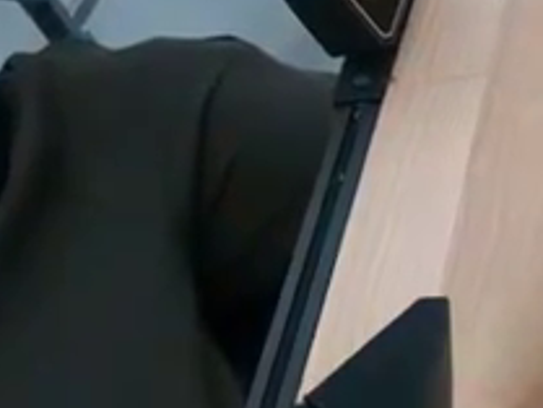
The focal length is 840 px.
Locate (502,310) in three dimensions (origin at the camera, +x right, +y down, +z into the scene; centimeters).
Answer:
(7.2, 3.3, 25.5)

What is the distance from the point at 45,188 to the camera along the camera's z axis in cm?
64.4

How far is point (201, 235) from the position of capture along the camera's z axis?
0.634m

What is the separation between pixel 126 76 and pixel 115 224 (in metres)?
0.136

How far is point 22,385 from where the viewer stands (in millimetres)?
582

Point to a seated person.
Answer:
(6, 209)

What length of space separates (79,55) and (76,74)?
0.112 feet

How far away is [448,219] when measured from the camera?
0.285 m

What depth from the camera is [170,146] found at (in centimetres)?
64.3

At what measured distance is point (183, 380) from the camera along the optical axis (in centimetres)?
55.7

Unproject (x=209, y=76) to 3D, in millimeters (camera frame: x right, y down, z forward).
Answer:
(-45, -99, 674)

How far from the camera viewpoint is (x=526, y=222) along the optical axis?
26.6 centimetres

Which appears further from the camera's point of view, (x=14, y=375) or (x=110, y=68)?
(x=110, y=68)

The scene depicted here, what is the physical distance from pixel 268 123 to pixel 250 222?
74 millimetres

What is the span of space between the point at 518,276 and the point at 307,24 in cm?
13.4

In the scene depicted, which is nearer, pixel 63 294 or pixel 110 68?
pixel 63 294

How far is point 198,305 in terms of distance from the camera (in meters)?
0.604
